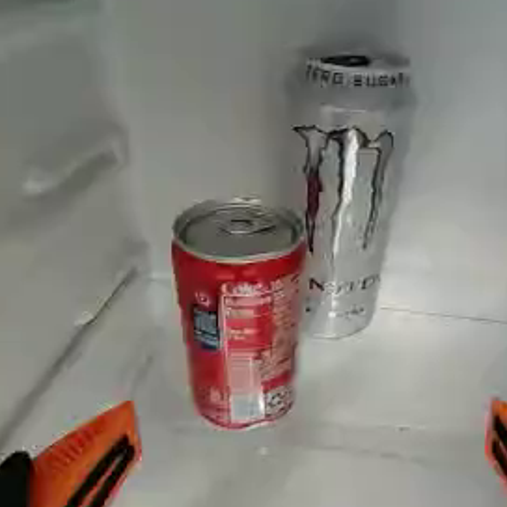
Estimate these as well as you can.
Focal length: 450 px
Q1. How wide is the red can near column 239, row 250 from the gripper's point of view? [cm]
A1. ~4.9 centimeters

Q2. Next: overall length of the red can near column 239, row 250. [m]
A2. ~0.109 meters

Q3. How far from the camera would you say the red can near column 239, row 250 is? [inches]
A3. ~6.7 inches

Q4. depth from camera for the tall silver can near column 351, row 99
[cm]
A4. ~19.4 centimeters

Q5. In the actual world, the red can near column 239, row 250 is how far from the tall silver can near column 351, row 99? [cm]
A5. ~8.6 centimeters

